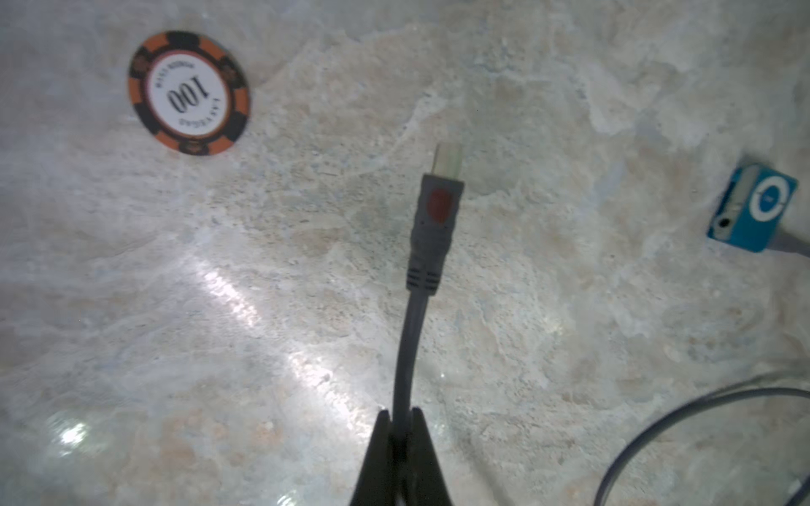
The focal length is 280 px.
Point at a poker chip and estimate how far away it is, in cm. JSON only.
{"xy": [190, 97], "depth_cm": 11.1}
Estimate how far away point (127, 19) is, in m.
0.104
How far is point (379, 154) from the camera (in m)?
0.129
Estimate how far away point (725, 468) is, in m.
0.223
